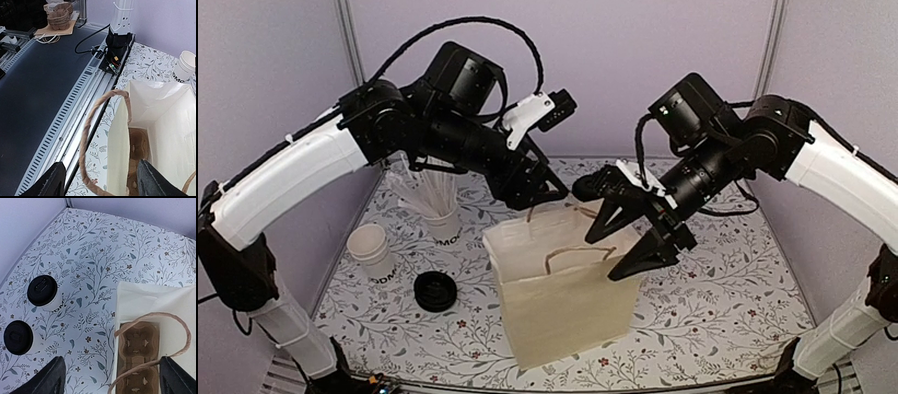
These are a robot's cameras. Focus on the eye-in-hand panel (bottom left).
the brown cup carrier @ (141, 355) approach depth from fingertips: 18.5 cm
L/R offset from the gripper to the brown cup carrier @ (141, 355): 7.6 cm to the right
